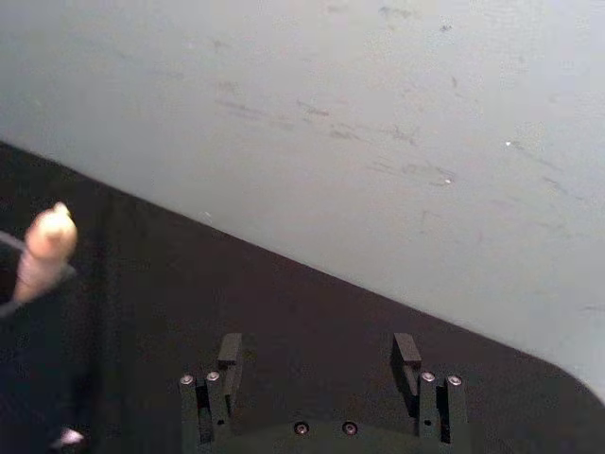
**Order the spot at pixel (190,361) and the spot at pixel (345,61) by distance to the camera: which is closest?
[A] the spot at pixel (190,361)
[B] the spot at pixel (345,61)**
A

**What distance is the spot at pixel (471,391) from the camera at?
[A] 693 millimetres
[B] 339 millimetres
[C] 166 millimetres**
B

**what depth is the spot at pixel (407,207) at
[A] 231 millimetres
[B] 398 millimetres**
B

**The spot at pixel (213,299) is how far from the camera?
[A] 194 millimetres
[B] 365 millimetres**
B

